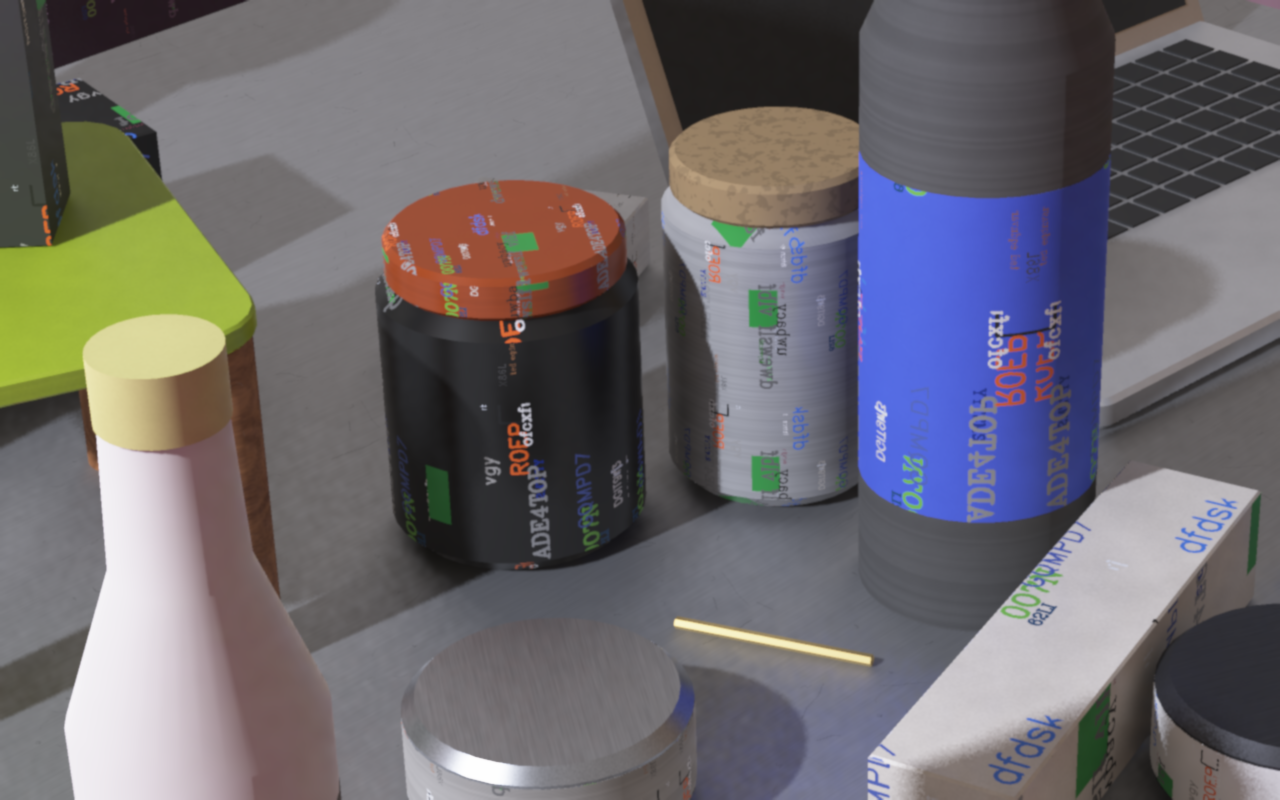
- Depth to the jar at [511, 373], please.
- 963 millimetres
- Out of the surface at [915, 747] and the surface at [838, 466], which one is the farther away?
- the surface at [838, 466]
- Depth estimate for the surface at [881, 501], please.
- 959 millimetres
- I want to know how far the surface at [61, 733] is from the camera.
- 928 millimetres
